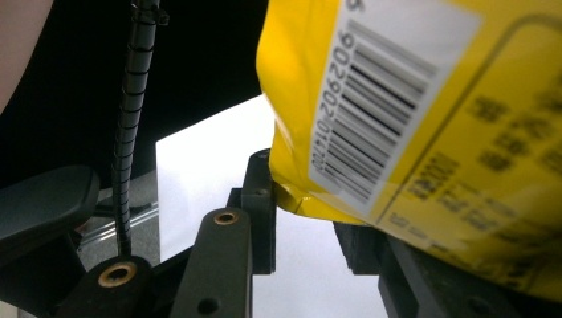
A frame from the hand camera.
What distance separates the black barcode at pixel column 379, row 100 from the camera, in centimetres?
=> The distance from the camera to the black barcode at pixel column 379, row 100 is 4.8 cm.
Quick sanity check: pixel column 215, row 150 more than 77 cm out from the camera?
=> No
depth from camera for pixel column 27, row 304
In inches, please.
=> Pixel column 27, row 304 appears at a camera distance of 10.7 in.
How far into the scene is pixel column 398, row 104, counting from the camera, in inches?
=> Along the camera's viewing axis, pixel column 398, row 104 is 1.8 in out.
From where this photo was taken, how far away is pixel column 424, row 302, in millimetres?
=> The estimated depth of pixel column 424, row 302 from the camera is 55 mm.
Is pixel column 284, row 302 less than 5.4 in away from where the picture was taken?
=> No
